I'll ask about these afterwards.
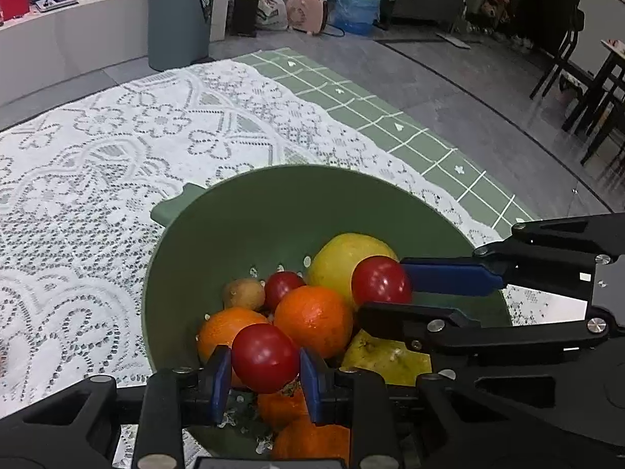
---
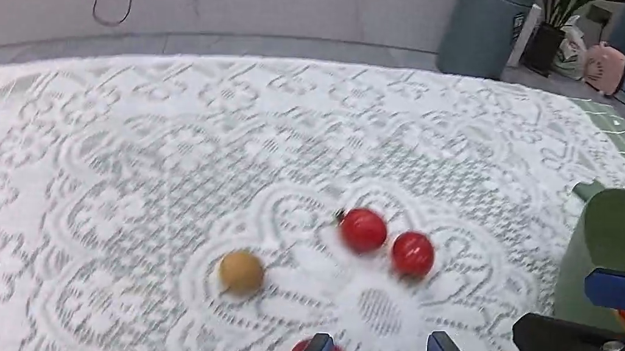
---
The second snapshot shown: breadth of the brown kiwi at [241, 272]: 1.2 inches
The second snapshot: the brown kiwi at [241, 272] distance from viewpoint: 10.4 inches
